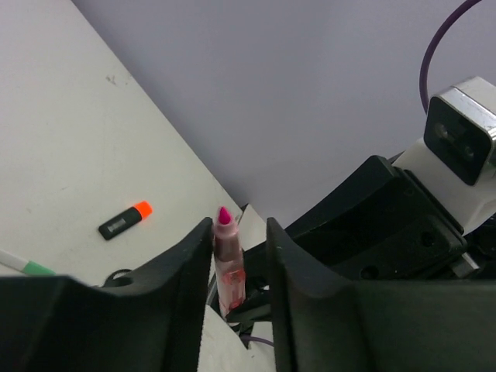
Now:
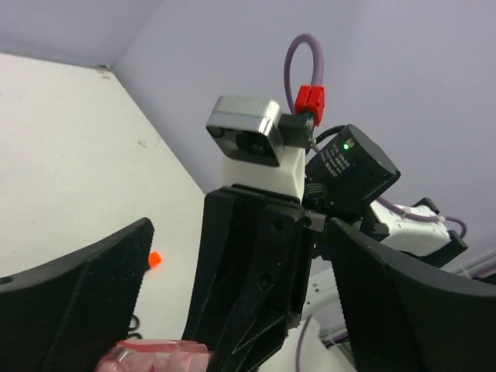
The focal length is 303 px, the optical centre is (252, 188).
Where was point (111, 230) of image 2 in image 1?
[92, 178]
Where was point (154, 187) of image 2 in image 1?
[131, 130]
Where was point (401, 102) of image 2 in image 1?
[401, 38]
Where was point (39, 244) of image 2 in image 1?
[8, 194]
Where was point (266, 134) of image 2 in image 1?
moved
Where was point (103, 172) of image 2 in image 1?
[71, 110]
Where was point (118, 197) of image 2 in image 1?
[94, 140]
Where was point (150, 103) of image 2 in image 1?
[114, 32]
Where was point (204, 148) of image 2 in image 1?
[182, 88]
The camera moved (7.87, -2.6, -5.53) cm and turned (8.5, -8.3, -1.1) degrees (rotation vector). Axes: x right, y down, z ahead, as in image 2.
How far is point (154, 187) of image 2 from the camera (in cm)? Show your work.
In image 1: (131, 130)
Lens distortion: small
With the camera's turn undone = (131, 130) rotated by (-8.5, 8.3, 1.1) degrees = (182, 175)
Disparity in x = 182 - 154 = 28 px
Pixels from centre = 182 - 252 = -70 px
Depth = (focal length × move right - pixels from centre × move ahead) / disparity = (303 × 7.87 - (-70) × (-5.53)) / 28 = (2384.61 - 387.1) / 28 = 1997.51 / 28 = 71.3 cm
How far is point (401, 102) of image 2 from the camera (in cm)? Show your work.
In image 1: (401, 38)
Lens distortion: small
With the camera's turn undone = (401, 38) rotated by (-8.5, 8.3, 1.1) degrees = (451, 84)
Disparity in x = 451 - 401 = 50 px
Pixels from centre = 451 - 252 = 199 px
Depth = (focal length × move right - pixels from centre × move ahead) / disparity = (303 × 7.87 - 199 × (-5.53)) / 50 = (2384.61 - (-1100.47)) / 50 = 3485.08 / 50 = 69.7 cm
